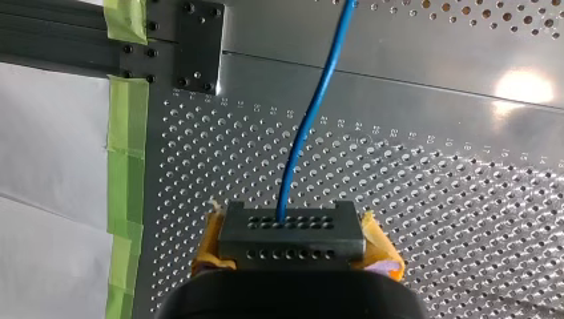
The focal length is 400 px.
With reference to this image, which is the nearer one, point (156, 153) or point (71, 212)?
point (156, 153)

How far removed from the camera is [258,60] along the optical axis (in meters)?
0.45

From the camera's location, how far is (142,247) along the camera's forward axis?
0.55 m

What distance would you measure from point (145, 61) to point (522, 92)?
0.42m

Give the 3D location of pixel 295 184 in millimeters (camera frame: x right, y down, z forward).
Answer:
(15, 16, 491)

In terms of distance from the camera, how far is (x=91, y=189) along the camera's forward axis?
1.772ft

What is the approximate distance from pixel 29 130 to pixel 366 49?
1.457ft

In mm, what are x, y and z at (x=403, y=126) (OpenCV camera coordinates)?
(134, -49, 448)

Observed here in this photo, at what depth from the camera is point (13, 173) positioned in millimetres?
559

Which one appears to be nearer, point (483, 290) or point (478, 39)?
point (478, 39)

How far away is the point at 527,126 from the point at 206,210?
383mm

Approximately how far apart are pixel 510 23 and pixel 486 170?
154 millimetres

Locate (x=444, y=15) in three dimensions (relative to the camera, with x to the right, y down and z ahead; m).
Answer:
(0.164, -0.158, 0.409)

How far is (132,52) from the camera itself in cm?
47.5

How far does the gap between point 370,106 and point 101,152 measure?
13.53 inches

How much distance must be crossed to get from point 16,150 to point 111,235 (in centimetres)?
17.2

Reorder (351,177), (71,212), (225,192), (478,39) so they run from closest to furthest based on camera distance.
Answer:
(478,39) → (351,177) → (225,192) → (71,212)

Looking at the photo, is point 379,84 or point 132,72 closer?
point 379,84

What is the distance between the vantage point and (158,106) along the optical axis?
0.49m

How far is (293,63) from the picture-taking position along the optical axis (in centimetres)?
44.9

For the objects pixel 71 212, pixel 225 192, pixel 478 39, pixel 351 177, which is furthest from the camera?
pixel 71 212

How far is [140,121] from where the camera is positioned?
1.636 feet

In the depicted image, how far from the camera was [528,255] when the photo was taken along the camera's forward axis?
466 millimetres
